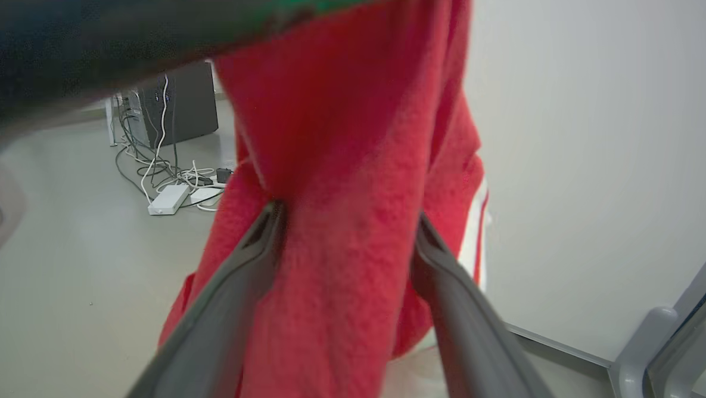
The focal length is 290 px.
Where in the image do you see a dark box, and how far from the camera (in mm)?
(187, 102), 1767 mm

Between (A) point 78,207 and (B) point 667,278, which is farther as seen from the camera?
(A) point 78,207

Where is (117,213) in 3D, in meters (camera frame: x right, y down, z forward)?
(-0.897, 0.057, 1.067)

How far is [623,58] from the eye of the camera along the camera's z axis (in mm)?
405

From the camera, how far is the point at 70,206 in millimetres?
1097

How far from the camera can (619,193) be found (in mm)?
469

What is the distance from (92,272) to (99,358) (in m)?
0.33

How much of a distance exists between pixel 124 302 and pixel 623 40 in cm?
113.0

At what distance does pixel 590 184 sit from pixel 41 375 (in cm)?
110.1

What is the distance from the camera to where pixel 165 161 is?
4.859ft

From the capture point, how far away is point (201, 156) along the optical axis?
1.66 meters

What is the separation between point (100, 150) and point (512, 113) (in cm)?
210.7

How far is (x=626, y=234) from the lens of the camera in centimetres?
48.5

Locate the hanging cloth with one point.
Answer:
(348, 162)

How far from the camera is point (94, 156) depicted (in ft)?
5.10

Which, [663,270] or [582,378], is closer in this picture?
[663,270]

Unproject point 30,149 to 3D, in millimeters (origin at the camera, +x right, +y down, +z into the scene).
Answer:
(-1925, -295, 1597)

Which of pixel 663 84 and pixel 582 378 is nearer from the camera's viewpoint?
pixel 663 84

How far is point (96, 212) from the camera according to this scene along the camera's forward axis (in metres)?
1.08
